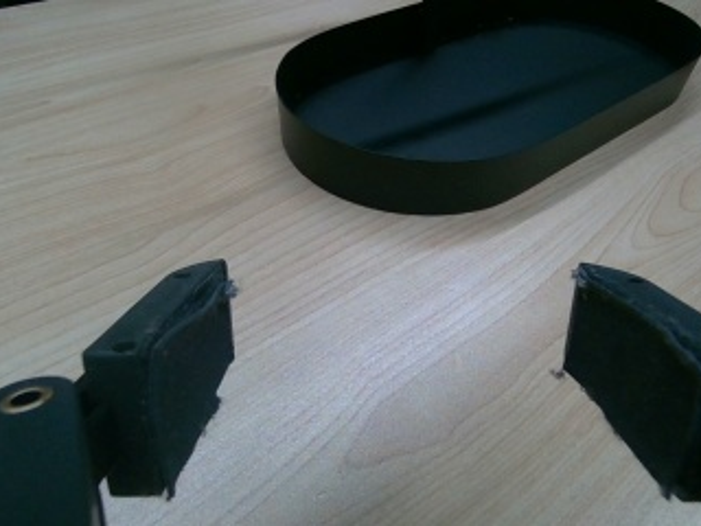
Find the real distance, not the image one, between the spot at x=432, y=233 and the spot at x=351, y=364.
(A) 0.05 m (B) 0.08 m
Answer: (B)
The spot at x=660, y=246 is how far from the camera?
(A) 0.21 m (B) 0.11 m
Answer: (A)
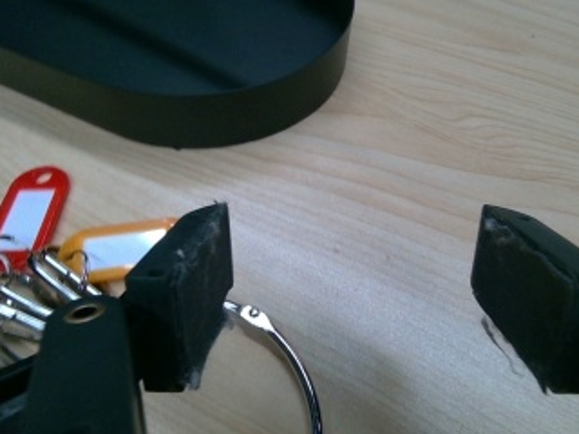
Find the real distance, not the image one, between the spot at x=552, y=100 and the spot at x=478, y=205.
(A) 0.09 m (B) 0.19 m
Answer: (A)
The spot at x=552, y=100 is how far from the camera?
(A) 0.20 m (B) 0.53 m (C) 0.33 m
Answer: (A)
